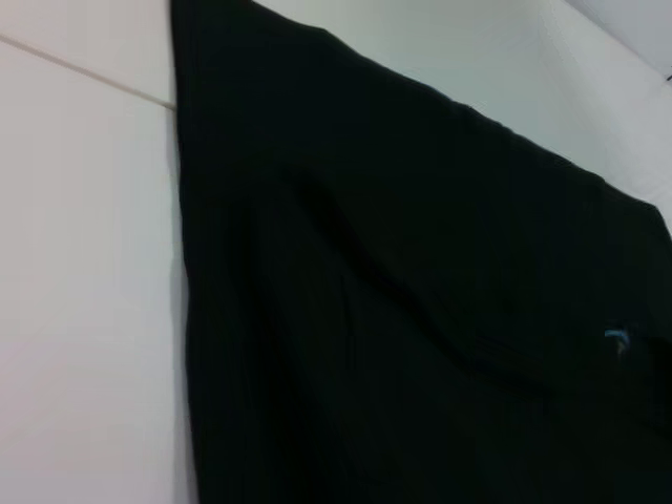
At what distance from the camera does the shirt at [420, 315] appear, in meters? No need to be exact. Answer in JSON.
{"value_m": 0.33}

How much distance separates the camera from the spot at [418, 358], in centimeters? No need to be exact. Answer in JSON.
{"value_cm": 31}

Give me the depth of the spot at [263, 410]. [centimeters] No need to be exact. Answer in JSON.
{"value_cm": 24}

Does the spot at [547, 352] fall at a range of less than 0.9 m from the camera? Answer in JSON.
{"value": true}

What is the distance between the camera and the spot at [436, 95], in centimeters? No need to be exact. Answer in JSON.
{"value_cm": 49}

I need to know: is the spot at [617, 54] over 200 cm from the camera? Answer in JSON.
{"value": false}

